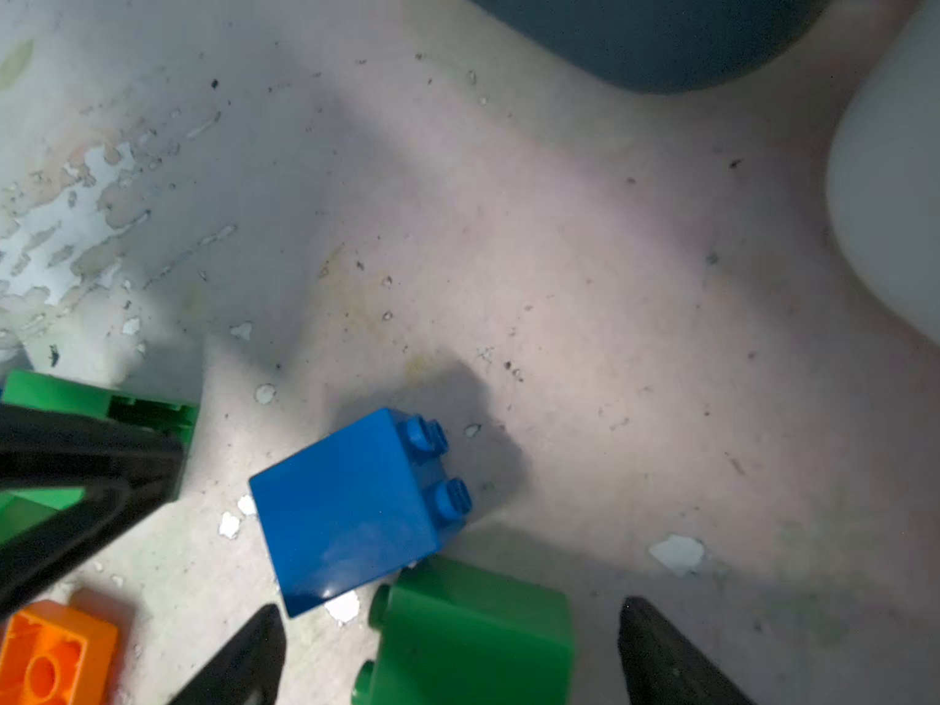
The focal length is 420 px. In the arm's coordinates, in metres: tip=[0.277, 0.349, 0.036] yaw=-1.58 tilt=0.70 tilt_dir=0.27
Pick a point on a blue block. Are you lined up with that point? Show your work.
Blue block: pixel (358, 510)
Where the gripper would land if lowered vertically: (442, 622)
Error right in the image ≈ -0.016 m
Error up in the image ≈ 0.024 m
Image right, in the arm's axes = (cos(yaw), sin(yaw)) = (cos(-1.58), sin(-1.58)) = (-0.009, -1.000)
Image up, in the arm's axes = (-sin(yaw), cos(yaw)) = (1.000, -0.009)
Move = error right × image right + error up × image up = -0.016 × (-0.009, -1.000) + 0.024 × (1.000, -0.009) = (0.024, 0.016) m
New position = tip + move = (0.277, 0.349) + (0.024, 0.016) = (0.301, 0.365) m
Distance to move = √(0.024² + 0.016²) = 0.029 m
Lined up (within 0.02 m)? 0.029 ≥ 0.02, so no
